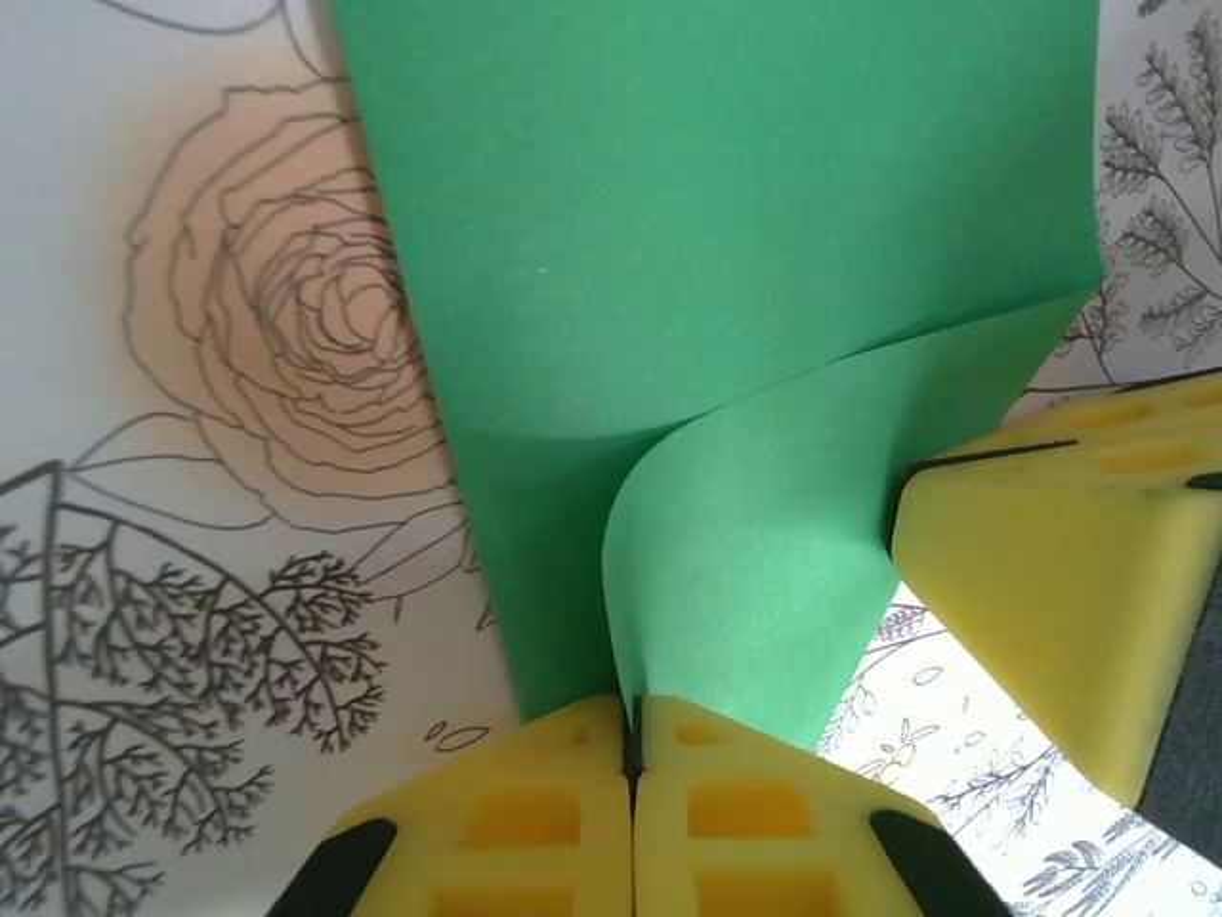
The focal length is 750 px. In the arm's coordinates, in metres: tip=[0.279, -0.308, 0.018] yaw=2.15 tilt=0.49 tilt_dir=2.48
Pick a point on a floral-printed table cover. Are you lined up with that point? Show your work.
Floral-printed table cover: at (249, 625)
Going straight down, the gripper lands at: (623, 721)
Error right in the picture ≈ -0.040 m
Error up in the picture ≈ 0.024 m
Picture right, in the arm's axes = (cos(yaw), sin(yaw)) = (cos(2.15), sin(2.15)) = (-0.547, 0.837)
Picture up, in the arm's axes = (-sin(yaw), cos(yaw)) = (-0.837, -0.547)
Move = error right * picture right + error up * picture up = -0.040 * (-0.547, 0.837) + 0.024 * (-0.837, -0.547) = (0.002, -0.047) m
Target = tip + move = (0.279, -0.308) + (0.002, -0.047) = (0.281, -0.355) m
Length of the move = sqrt(0.002^2 + (-0.047)^2) = 0.047 m
Lined up (within 0.02 m)? 0.047 >= 0.02, so no
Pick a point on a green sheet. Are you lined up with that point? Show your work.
Green sheet: at (659, 209)
Going straight down, the gripper lands at: (623, 721)
Error right in the picture ≈ 0.004 m
Error up in the picture ≈ 0.062 m
Picture right, in the arm's axes = (cos(yaw), sin(yaw)) = (cos(2.15), sin(2.15)) = (-0.547, 0.837)
Picture up, in the arm's axes = (-sin(yaw), cos(yaw)) = (-0.837, -0.547)
Move = error right * picture right + error up * picture up = 0.004 * (-0.547, 0.837) + 0.062 * (-0.837, -0.547) = (-0.054, -0.031) m
Target = tip + move = (0.279, -0.308) + (-0.054, -0.031) = (0.225, -0.339) m
Length of the move = sqrt((-0.054)^2 + (-0.031)^2) = 0.062 m
Lined up (within 0.02 m)? 0.062 >= 0.02, so no
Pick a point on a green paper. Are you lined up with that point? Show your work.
Green paper: at (749, 524)
Going straight down, the gripper lands at: (623, 721)
Error right in the picture ≈ 0.017 m
Error up in the picture ≈ 0.025 m
Picture right, in the arm's axes = (cos(yaw), sin(yaw)) = (cos(2.15), sin(2.15)) = (-0.547, 0.837)
Picture up, in the arm's axes = (-sin(yaw), cos(yaw)) = (-0.837, -0.547)
Move = error right * picture right + error up * picture up = 0.017 * (-0.547, 0.837) + 0.025 * (-0.837, -0.547) = (-0.030, 0.001) m
Target = tip + move = (0.279, -0.308) + (-0.030, 0.001) = (0.249, -0.307) m
Length of the move = sqrt((-0.030)^2 + 0.001^2) = 0.030 m
Lined up (within 0.02 m)? 0.030 >= 0.02, so no
